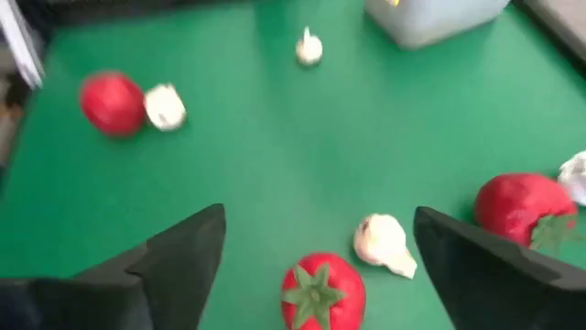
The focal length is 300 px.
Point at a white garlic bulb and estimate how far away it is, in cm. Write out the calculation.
Pixel: (308, 49)
Edges: (302, 63), (316, 36)
Span in pixels = sqrt((316 - 302)**2 + (63 - 36)**2) = 30 px
Real span ~ 3.9 cm
Depth = focal length * real span / span in pixels = 300 * 3.9 / 30 = 39.0 cm
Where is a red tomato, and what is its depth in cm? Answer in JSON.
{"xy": [524, 201], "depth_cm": 23.5}
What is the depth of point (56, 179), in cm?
33.9
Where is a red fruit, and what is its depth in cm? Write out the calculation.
Pixel: (324, 294)
Edges: (284, 291), (364, 291)
Span in pixels = 364 - 284 = 80 px
Real span ~ 6.0 cm
Depth = focal length * real span / span in pixels = 300 * 6.0 / 80 = 22.5 cm
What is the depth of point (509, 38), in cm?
41.6
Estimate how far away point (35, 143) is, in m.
0.366
